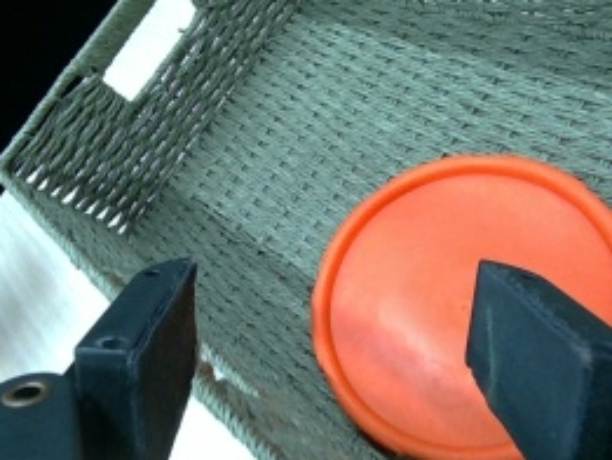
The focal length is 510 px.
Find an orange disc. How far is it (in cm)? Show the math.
Pixel: (472, 210)
Edges: (353, 419), (588, 189)
Size in the image = √((588 − 353)² + (419 − 189)²) = 329 px
Real size ≈ 14.8 cm
Depth = focal length × real size ÷ size in the image = 510 × 14.8 ÷ 329 = 22.9 cm
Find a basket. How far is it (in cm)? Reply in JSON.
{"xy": [334, 78], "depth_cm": 35.8}
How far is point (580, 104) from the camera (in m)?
0.264
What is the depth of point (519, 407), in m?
0.084
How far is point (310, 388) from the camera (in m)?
0.281
